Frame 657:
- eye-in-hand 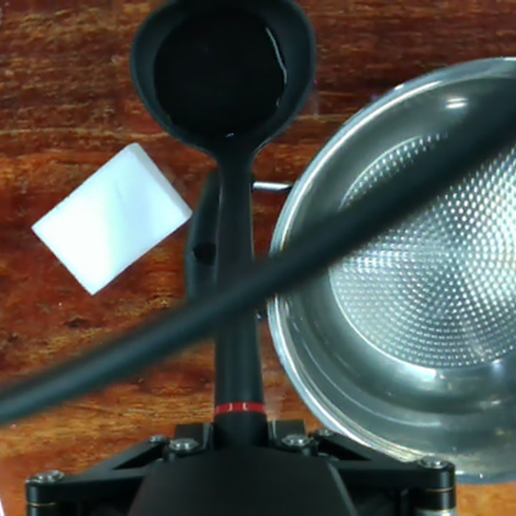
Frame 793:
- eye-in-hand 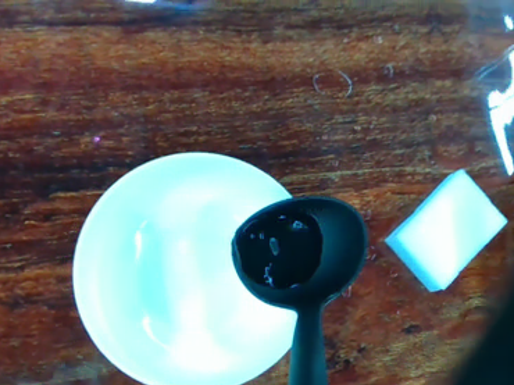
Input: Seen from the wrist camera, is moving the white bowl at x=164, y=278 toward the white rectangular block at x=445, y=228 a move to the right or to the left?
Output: right
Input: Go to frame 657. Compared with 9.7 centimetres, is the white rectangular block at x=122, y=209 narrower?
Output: yes
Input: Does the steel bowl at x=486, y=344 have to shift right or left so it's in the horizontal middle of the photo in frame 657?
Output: left
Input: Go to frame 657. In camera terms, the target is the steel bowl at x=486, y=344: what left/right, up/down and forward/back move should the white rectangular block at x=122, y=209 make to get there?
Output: right by 28.5 centimetres, down by 10.5 centimetres, forward by 3.1 centimetres
